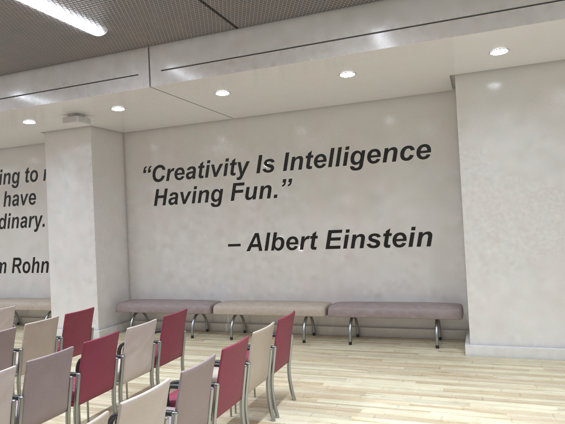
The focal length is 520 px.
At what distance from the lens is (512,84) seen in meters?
6.32

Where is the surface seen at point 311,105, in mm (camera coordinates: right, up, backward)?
(434, 1610, -7856)

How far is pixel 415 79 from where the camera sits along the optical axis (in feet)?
21.8

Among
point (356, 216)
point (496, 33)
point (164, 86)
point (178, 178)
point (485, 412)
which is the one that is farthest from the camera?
point (178, 178)

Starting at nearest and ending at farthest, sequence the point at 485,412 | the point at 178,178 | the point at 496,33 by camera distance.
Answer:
the point at 485,412
the point at 496,33
the point at 178,178

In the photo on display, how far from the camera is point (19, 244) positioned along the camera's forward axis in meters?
10.3

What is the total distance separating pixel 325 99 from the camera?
752 cm

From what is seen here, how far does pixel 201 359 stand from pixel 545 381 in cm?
408

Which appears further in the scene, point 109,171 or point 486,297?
point 109,171

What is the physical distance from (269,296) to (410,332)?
2.27 meters

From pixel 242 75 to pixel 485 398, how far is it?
4.27 metres

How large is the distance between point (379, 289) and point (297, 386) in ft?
8.61

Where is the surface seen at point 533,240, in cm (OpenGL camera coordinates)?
(300, -35, -625)

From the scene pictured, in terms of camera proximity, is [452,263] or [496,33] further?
[452,263]

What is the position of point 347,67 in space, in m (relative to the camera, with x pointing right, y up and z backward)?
(0.75, 1.66, -5.96)

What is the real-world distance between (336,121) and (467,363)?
391 cm

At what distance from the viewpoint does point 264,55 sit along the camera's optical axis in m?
5.81

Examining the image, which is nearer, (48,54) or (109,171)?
(48,54)

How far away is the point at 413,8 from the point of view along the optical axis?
5235mm

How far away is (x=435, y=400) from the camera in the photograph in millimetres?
4969

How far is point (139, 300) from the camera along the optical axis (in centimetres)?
884

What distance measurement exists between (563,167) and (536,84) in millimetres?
1045

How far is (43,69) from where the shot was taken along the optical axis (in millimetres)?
6951
